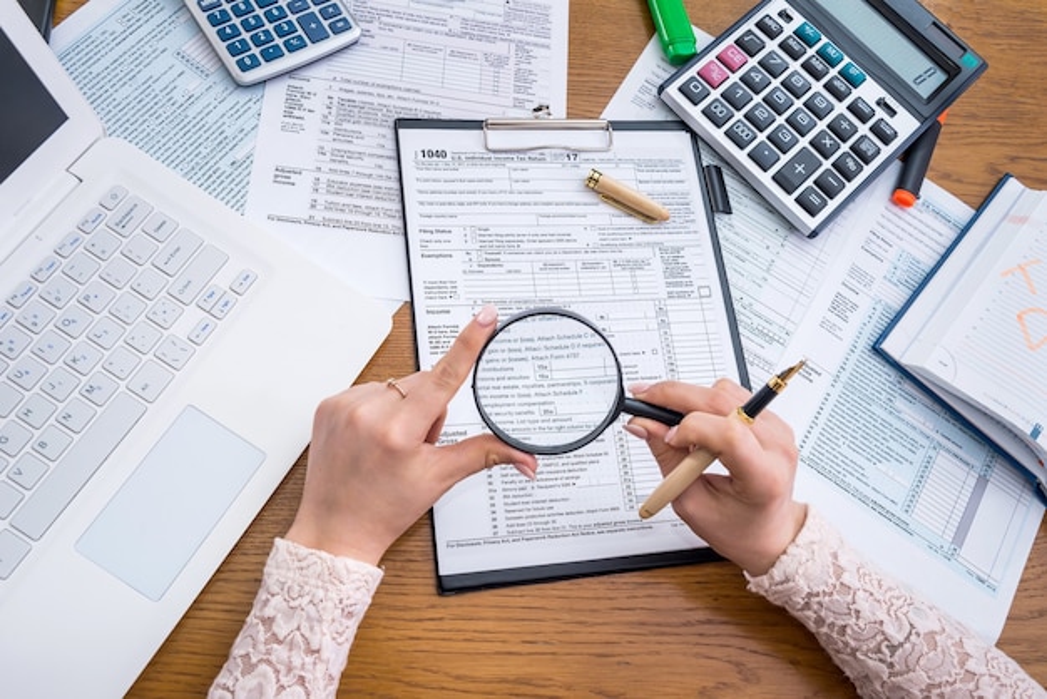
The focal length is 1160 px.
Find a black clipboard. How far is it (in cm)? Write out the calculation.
Pixel: (522, 146)
Edges: (532, 119), (582, 574)
Span in the image = sqrt((582 - 532)^2 + (574 - 119)^2) = 458 px
True span: about 32.3 cm
Depth = focal length * true span / span in the image = 1160 * 32.3 / 458 = 81.8 cm
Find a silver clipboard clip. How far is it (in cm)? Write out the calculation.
Pixel: (541, 134)
Edges: (484, 134), (612, 134)
Span in the image = 612 - 484 = 128 px
True span: about 9.1 cm
Depth = focal length * true span / span in the image = 1160 * 9.1 / 128 = 82.5 cm
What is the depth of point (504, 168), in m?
0.813
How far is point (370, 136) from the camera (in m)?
0.814
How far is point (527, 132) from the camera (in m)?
0.824
